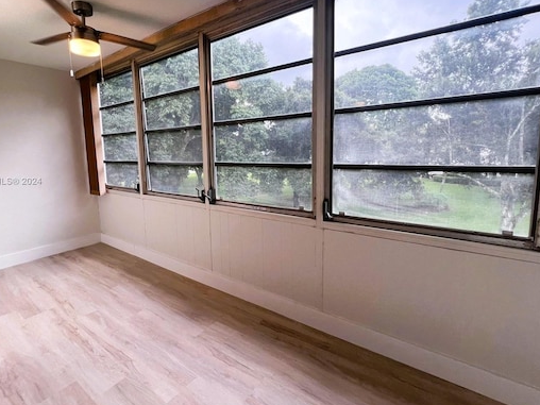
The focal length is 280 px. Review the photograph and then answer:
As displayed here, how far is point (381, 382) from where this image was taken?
175 centimetres

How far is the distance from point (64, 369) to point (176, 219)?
157 cm

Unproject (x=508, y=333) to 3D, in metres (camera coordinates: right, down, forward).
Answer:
(1.21, 0.66, 1.61)

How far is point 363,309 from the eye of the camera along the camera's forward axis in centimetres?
201

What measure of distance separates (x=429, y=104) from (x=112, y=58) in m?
3.41

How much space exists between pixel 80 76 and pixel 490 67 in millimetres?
4378

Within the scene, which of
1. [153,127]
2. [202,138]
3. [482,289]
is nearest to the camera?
[482,289]

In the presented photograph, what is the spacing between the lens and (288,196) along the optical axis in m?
2.25

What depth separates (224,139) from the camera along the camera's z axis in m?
2.52

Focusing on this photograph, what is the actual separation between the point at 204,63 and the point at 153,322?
2259 mm

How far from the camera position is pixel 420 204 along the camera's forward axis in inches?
69.3

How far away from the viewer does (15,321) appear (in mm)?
2182

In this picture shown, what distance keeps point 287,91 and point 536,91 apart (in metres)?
1.37

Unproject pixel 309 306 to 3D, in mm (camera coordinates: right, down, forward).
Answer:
(286, 775, 2223)

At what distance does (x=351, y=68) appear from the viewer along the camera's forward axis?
6.00 ft

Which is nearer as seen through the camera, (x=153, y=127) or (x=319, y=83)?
(x=319, y=83)

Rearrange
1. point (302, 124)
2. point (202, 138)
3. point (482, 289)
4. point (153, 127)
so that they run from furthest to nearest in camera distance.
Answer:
point (153, 127) > point (202, 138) > point (302, 124) > point (482, 289)

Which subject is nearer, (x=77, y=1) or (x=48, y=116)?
(x=77, y=1)

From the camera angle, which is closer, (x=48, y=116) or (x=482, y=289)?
(x=482, y=289)

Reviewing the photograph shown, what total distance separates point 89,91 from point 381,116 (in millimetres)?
3644

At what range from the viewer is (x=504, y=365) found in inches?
64.5

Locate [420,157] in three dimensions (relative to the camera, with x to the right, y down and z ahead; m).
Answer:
(0.87, -0.27, 1.72)

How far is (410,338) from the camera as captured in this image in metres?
1.87
